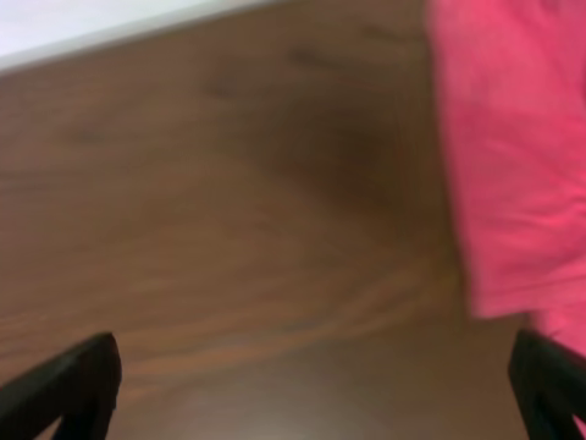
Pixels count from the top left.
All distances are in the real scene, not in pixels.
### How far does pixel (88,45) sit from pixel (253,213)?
0.250 m.

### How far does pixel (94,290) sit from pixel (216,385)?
0.131 m.

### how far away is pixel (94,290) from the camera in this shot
0.340 m.

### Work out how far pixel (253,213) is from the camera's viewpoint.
0.347 m.

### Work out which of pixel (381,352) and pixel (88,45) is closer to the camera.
Pixel (381,352).

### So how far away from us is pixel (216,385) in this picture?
0.311 m.

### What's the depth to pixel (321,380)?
0.305 m.

